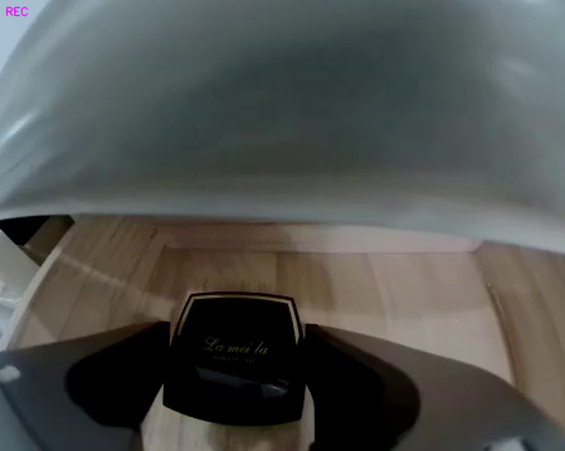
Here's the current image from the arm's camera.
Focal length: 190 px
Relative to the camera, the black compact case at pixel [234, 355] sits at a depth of 3.4 inches.
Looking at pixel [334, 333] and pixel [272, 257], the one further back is pixel [272, 257].
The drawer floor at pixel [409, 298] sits 5.4 inches from the camera.
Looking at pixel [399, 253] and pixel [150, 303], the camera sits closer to pixel [150, 303].
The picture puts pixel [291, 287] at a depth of 5.6 inches.
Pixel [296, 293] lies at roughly 5.5 inches from the camera.
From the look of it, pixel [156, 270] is 5.4 inches from the camera.
